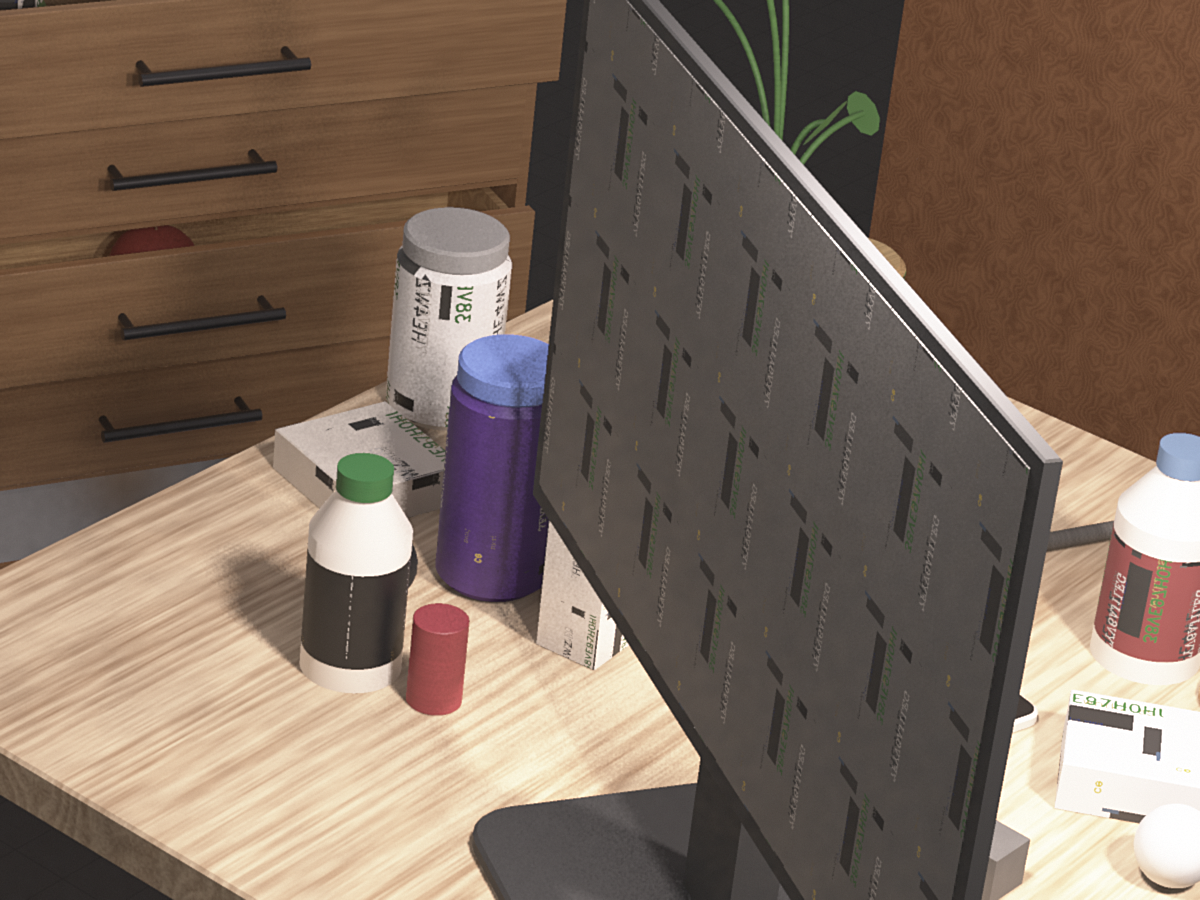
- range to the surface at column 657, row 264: 1.75 m
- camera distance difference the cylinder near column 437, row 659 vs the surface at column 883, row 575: 0.39 m
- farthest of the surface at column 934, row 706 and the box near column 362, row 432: The box near column 362, row 432
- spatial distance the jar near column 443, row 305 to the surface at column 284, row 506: 0.16 m
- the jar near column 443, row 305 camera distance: 2.16 m
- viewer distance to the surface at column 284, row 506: 2.11 m
